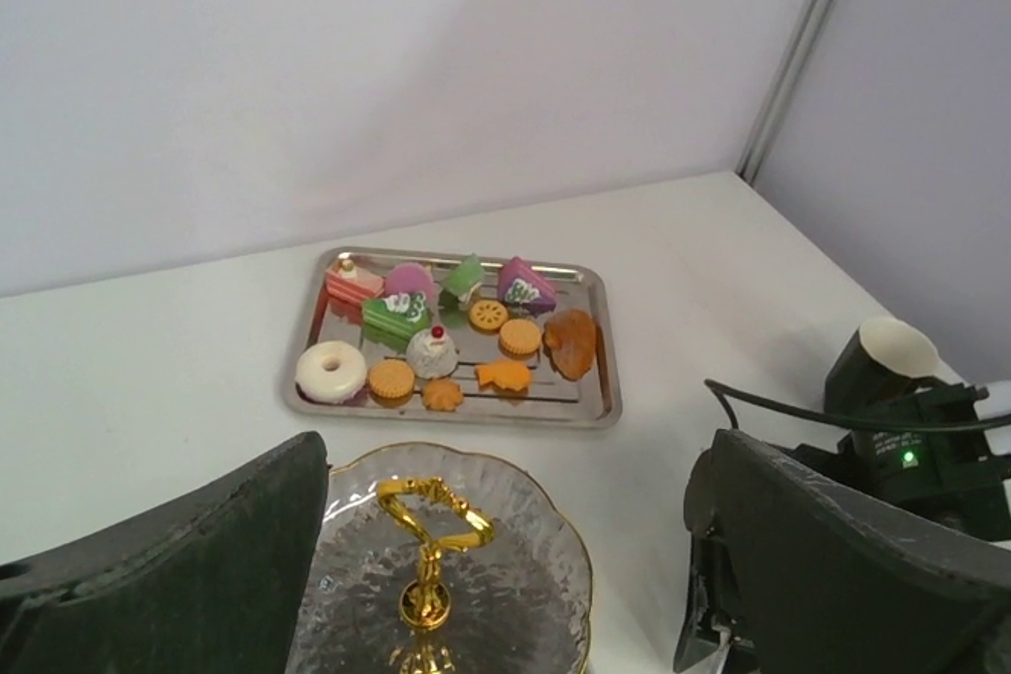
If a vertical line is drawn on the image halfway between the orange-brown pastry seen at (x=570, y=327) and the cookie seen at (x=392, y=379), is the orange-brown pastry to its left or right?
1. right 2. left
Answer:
1
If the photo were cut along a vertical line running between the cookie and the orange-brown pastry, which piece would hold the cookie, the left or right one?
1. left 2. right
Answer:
1
